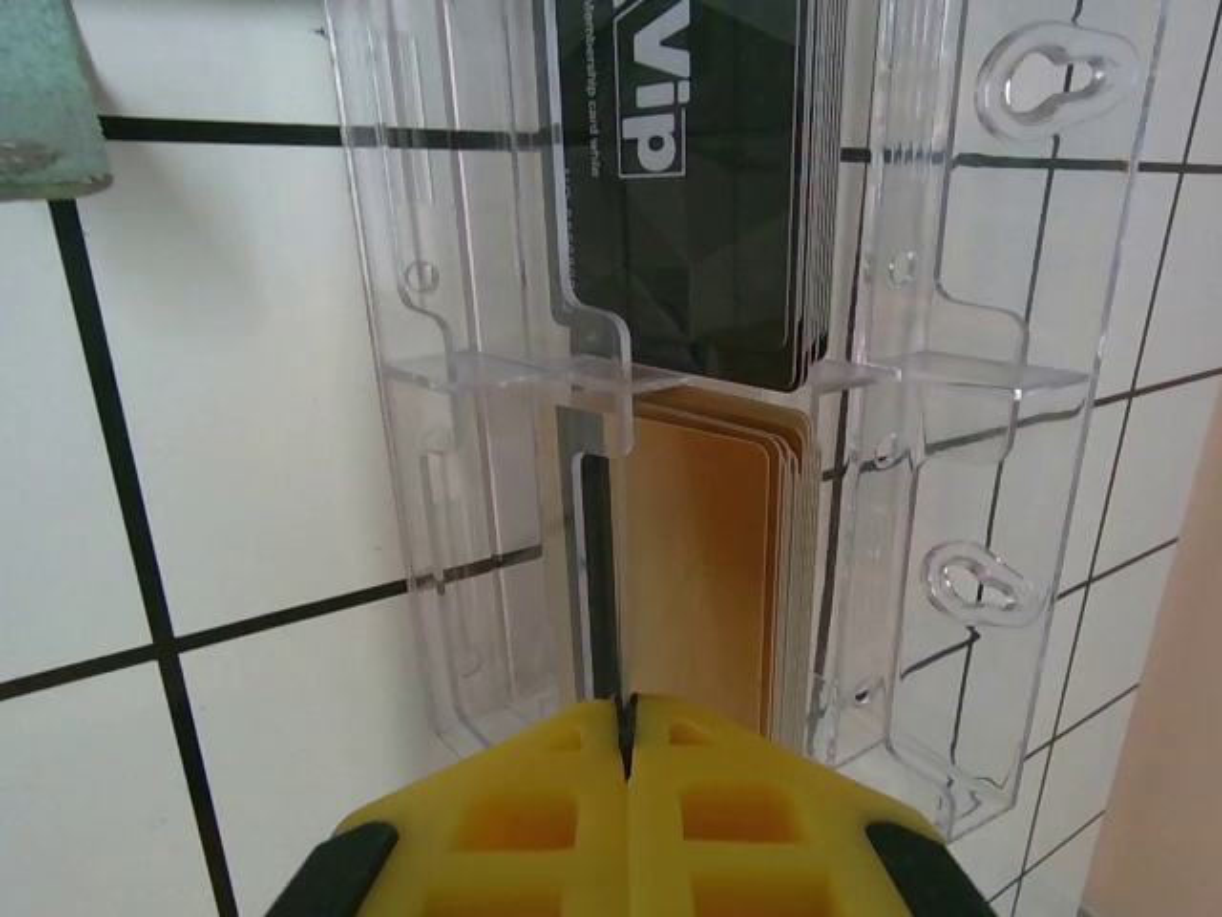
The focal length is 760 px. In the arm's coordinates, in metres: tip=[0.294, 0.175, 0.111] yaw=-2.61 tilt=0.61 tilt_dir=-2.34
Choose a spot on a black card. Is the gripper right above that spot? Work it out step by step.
Black card: at (697, 172)
Going straight down, the gripper lands at: (378, 514)
Error right in the image ≈ 0.041 m
Error up in the image ≈ 0.069 m
Image right, in the arm's axes = (cos(yaw), sin(yaw)) = (cos(-2.61), sin(-2.61)) = (-0.862, -0.507)
Image up, in the arm's axes = (-sin(yaw), cos(yaw)) = (0.507, -0.862)
Move = error right × image right + error up × image up = 0.041 × (-0.862, -0.507) + 0.069 × (0.507, -0.862) = (0.000, -0.080) m
Target = tip + move = (0.294, 0.175) + (0.000, -0.080) = (0.294, 0.095) m
Length of the move = √(0.000² + (-0.080)²) = 0.080 m
Lined up (within 0.02 m)? 0.080 ≥ 0.02, so no
